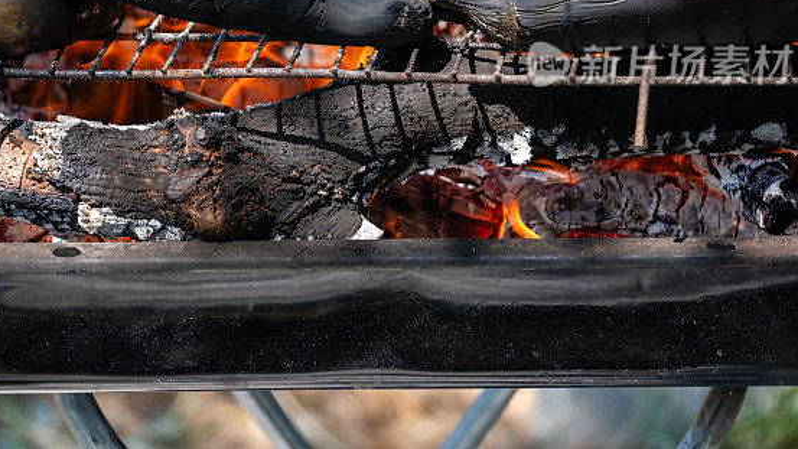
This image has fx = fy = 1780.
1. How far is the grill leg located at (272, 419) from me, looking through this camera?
42.8 inches.
